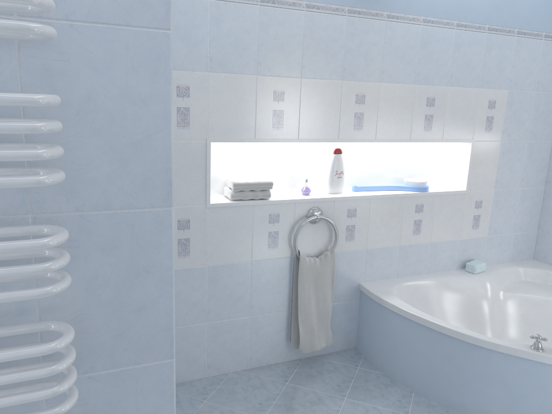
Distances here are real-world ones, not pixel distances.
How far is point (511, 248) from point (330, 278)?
1.56 m

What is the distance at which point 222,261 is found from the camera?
2591 mm

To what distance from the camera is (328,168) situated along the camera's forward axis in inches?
116

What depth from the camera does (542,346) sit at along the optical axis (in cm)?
228

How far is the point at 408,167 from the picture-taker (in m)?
3.19

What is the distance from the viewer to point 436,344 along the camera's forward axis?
2.51 m

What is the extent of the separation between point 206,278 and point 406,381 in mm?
1265

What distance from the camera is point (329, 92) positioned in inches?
103

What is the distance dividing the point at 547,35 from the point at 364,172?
1.54 m

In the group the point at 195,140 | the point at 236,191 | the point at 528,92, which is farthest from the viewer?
the point at 528,92

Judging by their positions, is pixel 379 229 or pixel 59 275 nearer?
pixel 59 275

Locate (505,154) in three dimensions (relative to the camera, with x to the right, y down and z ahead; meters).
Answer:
(1.56, -0.36, 3.26)

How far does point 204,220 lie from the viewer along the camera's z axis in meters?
2.50

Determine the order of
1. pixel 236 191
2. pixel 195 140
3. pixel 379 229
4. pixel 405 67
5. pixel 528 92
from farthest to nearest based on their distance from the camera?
pixel 528 92
pixel 379 229
pixel 405 67
pixel 236 191
pixel 195 140

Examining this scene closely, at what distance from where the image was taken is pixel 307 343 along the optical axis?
2.81m

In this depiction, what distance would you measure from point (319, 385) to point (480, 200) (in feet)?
5.44

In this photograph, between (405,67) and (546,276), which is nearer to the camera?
(405,67)

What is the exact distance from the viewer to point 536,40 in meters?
3.14

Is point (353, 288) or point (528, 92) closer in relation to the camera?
point (353, 288)

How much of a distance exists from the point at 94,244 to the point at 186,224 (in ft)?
5.14

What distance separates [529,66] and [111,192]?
10.4 feet

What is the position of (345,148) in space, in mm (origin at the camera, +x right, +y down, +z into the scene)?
(430, -363, 2967)

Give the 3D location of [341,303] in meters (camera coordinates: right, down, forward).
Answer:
(0.41, 0.60, 2.98)
